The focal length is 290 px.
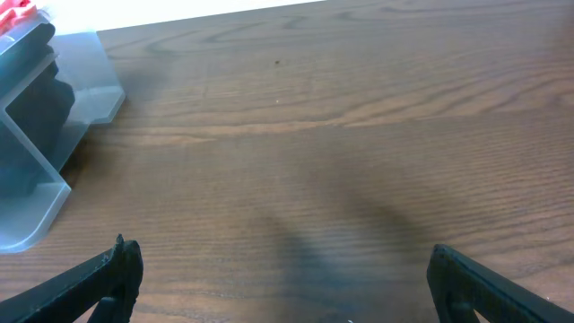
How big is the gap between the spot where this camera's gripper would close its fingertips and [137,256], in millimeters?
48

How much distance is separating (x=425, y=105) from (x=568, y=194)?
0.145 metres

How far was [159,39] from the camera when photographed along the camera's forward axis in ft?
1.708

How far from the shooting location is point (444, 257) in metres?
0.087

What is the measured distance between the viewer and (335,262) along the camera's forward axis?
0.222m

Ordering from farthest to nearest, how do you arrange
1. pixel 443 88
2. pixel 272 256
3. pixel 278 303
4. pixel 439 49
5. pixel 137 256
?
pixel 439 49 → pixel 443 88 → pixel 272 256 → pixel 278 303 → pixel 137 256

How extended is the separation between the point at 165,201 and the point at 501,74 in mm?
405

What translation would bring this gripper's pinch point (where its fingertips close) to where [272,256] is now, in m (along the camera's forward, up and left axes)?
(0.136, -0.041, 0.009)

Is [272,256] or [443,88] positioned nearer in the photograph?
[272,256]

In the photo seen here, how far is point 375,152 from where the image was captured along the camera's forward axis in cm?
28.8

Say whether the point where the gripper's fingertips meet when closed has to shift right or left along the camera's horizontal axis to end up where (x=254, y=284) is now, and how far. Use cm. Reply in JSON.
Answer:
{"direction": "left", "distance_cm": 2.2}

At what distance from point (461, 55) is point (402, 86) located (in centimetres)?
10.5

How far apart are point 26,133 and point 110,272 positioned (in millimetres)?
281

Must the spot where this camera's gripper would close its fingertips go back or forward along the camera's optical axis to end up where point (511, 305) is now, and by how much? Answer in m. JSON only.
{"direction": "back", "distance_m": 0.033}

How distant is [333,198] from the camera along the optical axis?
25.9 cm

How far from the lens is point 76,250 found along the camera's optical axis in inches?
10.06

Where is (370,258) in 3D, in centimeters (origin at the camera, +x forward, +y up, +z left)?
(22.1, -7.5, -6.6)

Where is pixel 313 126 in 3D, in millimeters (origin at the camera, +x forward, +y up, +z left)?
(322, 37, -32)

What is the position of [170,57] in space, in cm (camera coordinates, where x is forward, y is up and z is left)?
(46.7, 16.5, 18.3)

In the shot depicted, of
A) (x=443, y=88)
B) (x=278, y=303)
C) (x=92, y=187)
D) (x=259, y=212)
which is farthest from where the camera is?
(x=443, y=88)

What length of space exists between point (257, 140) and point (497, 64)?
0.311m

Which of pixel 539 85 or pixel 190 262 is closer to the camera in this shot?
pixel 190 262

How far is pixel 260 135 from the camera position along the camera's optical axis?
323 millimetres

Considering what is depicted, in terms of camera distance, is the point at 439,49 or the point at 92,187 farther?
the point at 439,49

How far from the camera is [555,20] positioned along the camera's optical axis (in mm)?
406

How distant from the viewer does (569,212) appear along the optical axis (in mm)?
225

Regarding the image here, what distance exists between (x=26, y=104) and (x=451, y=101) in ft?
1.418
